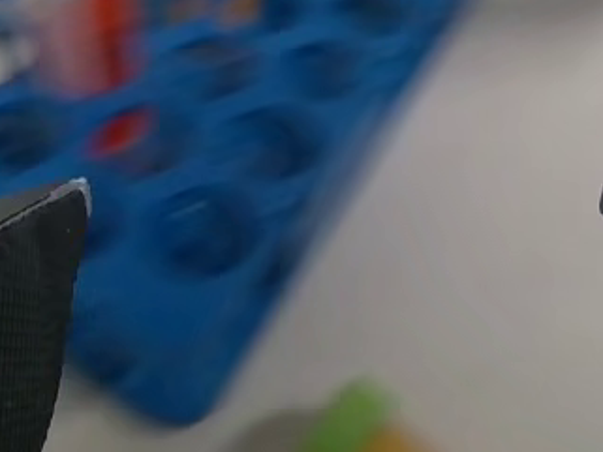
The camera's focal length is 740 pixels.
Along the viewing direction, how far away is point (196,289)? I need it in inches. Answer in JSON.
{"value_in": 7.0}
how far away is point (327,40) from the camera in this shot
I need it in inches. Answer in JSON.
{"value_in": 9.1}
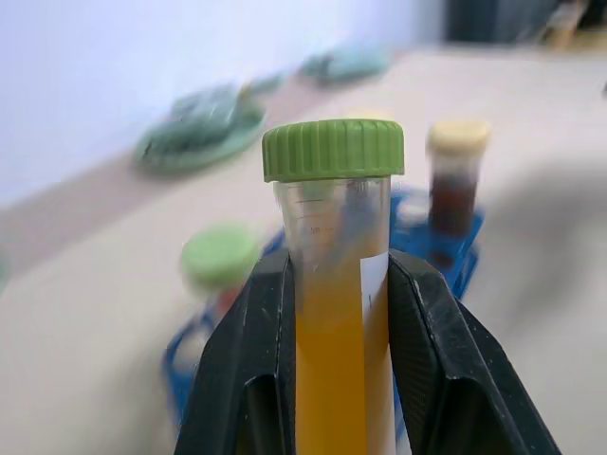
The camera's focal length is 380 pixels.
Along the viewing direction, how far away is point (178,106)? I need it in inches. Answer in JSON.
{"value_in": 24.1}
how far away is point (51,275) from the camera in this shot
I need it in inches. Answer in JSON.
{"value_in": 14.8}
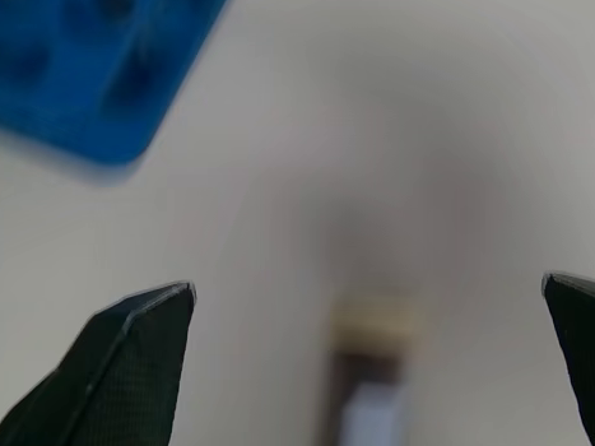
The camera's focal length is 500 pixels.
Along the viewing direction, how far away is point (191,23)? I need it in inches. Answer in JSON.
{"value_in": 9.5}
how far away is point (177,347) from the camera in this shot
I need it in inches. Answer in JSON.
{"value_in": 3.6}
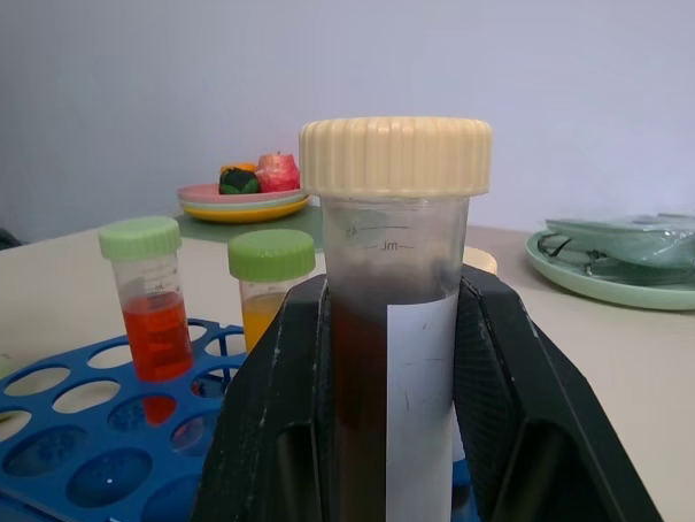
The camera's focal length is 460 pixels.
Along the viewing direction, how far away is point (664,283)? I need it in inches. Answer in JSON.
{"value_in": 15.6}
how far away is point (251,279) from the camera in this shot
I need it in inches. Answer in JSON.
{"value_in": 6.7}
